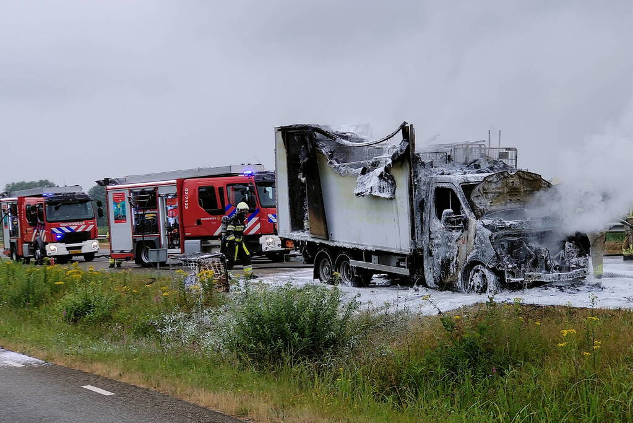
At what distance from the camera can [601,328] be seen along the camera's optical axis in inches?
318

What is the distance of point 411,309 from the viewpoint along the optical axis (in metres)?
10.9

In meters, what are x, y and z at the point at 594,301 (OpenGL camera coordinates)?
(3.75, -1.22, -10.08)

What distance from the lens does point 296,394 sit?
7.51 meters

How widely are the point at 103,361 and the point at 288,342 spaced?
237cm

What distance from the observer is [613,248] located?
20859 mm

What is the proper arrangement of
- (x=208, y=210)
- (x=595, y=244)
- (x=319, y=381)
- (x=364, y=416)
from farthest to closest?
(x=208, y=210) > (x=595, y=244) > (x=319, y=381) > (x=364, y=416)

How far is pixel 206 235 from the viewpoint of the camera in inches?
915

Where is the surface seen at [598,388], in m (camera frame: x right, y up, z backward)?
(2.50, -1.56, -6.62)

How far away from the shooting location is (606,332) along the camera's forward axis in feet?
26.0

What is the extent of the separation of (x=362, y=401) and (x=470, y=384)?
1.12 metres

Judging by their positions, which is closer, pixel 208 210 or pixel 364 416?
pixel 364 416

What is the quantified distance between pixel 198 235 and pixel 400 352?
51.1 feet

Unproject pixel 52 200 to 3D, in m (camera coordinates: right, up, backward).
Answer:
(-10.63, 0.45, -30.00)

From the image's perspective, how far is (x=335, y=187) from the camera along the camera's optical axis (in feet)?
50.1

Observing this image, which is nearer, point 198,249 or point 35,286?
point 35,286

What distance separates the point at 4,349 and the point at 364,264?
21.9ft

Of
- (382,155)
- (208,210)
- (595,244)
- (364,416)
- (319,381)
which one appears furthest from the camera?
(208,210)

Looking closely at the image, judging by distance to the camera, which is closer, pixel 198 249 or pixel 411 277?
pixel 411 277

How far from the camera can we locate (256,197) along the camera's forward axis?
75.7 ft

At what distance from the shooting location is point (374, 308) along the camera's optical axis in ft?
36.6

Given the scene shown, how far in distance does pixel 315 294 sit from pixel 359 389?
6.07 ft

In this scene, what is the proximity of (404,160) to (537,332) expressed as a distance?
212 inches
